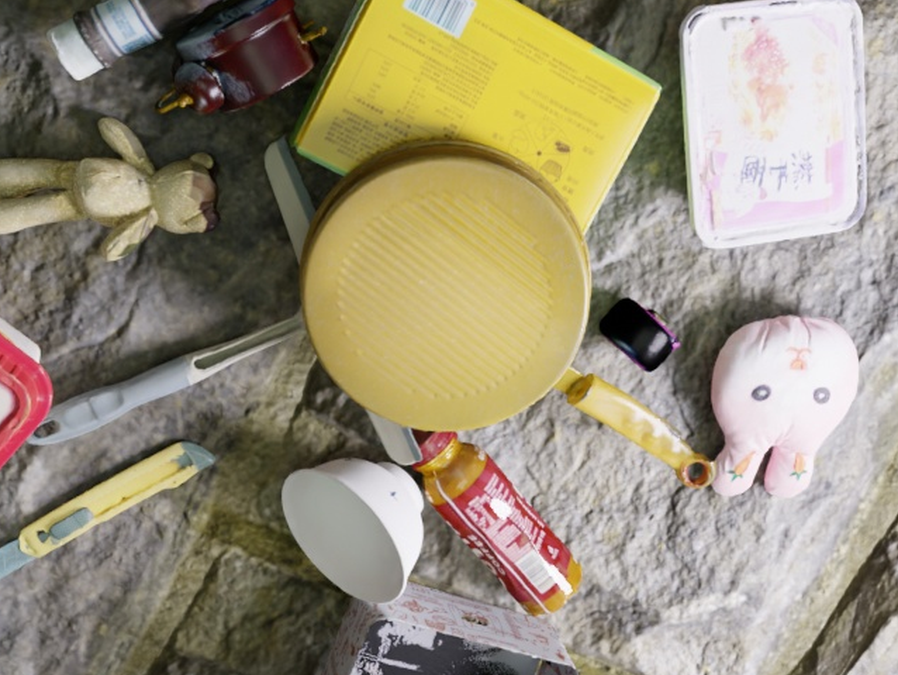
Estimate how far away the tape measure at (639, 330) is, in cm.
97.1
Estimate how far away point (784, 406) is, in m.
0.993
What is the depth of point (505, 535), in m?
0.955
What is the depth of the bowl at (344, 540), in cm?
95.0
